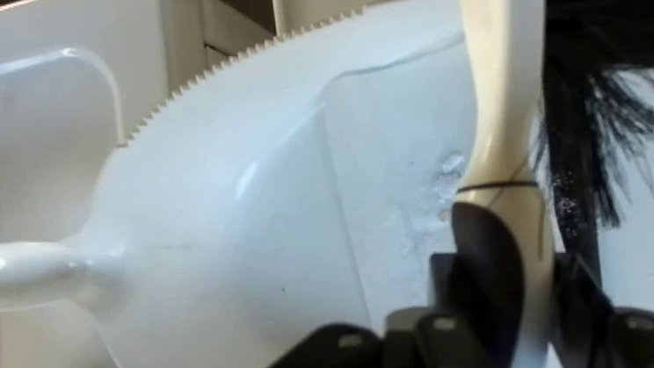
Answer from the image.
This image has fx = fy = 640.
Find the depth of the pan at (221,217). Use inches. 12.8
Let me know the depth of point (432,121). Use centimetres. 30.1
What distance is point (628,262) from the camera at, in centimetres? 26.8
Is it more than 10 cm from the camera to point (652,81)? Yes.
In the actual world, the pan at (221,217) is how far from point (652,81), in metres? 0.209
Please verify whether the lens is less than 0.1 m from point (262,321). No.
